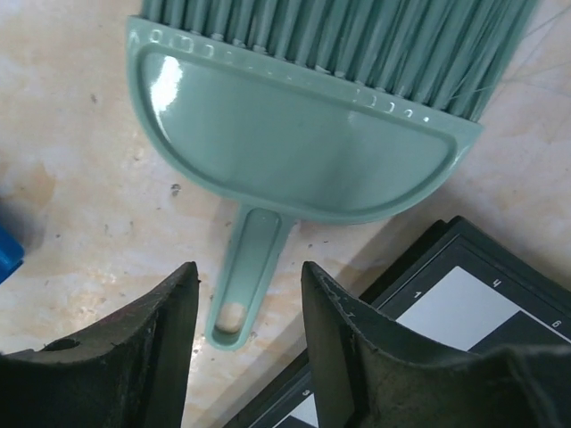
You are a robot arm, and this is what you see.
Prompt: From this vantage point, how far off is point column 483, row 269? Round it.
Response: About 15cm

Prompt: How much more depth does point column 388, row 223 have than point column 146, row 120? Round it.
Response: About 3cm

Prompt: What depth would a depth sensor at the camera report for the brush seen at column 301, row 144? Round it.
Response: About 14cm

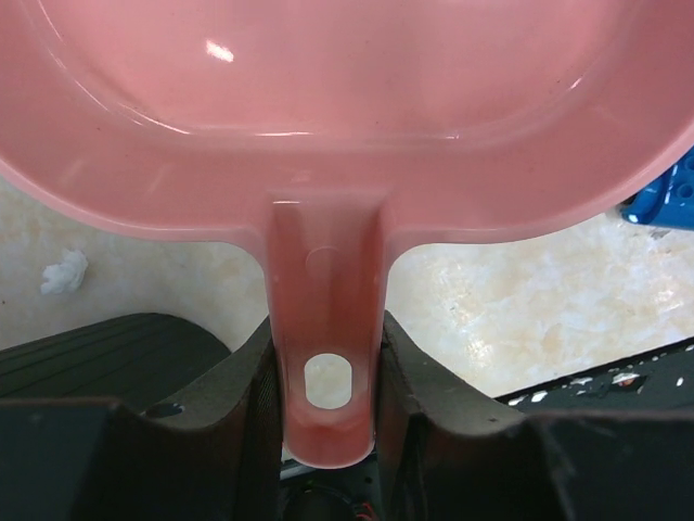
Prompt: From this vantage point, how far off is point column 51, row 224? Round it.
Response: About 38cm

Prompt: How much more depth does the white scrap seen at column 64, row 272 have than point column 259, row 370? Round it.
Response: About 28cm

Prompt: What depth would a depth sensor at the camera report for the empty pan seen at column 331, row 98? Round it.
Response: About 11cm

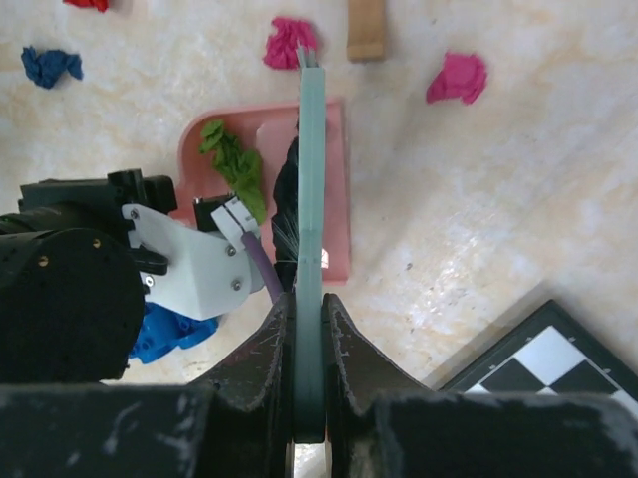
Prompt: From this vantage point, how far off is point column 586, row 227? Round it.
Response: About 31cm

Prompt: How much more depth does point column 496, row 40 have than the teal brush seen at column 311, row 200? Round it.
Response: About 13cm

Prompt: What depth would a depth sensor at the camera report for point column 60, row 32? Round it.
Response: About 37cm

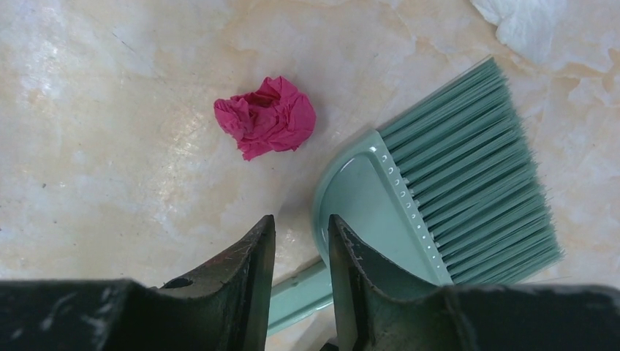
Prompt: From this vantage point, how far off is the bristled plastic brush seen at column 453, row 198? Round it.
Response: About 16cm

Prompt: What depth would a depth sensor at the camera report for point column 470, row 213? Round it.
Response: About 16cm

